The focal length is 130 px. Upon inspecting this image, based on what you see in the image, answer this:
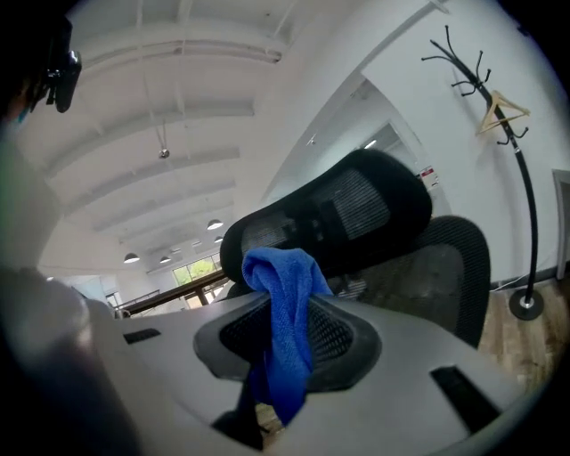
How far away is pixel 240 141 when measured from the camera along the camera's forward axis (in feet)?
9.500

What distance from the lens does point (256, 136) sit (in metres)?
2.383

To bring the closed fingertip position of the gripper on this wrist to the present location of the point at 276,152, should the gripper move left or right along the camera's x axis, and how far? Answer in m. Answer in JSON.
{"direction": "left", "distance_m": 0.193}

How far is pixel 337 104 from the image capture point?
1140 mm

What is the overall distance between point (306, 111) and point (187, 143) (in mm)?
2511

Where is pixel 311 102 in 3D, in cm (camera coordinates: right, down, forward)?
(25.9, -140.7, 120.7)

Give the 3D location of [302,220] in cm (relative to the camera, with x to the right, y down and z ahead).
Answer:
(2.3, -1.0, 22.5)

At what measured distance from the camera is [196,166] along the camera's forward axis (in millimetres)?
2782

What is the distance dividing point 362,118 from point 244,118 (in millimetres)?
2442

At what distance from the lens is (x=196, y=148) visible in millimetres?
2408

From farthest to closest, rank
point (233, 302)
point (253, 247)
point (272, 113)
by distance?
1. point (272, 113)
2. point (253, 247)
3. point (233, 302)

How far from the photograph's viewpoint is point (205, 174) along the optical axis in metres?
3.185

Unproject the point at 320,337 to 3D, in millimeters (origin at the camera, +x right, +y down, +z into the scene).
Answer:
(22, 76, 75)

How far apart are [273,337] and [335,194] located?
0.616 feet

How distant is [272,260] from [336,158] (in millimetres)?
3633

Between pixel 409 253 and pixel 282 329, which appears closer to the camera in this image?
pixel 282 329

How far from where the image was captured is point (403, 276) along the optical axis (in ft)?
0.504

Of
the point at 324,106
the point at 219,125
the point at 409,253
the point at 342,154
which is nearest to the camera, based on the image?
the point at 409,253

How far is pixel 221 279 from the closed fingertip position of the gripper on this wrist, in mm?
1062

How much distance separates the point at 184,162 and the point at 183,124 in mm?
1062

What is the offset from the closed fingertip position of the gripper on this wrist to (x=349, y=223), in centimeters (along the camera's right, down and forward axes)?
(9.2, -5.6, 7.1)

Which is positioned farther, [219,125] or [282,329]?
[219,125]

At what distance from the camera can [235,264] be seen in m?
0.259

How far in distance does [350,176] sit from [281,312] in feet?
0.592

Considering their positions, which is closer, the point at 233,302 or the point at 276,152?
the point at 233,302

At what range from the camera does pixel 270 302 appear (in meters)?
0.091

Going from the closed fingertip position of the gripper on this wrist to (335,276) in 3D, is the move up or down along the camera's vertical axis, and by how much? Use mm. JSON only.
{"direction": "down", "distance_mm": 27}
